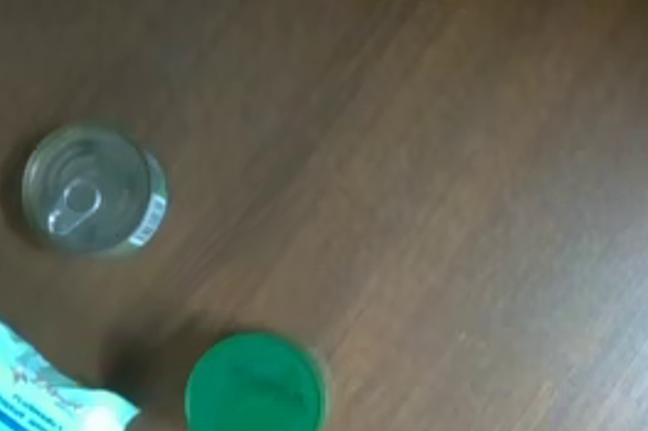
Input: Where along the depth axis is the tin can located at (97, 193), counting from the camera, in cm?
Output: 44.7 cm.
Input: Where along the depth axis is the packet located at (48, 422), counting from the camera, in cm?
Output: 43.6 cm.
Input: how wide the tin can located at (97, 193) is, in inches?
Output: 3.2 in.
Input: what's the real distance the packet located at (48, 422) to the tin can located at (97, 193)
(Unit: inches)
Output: 5.1 in.
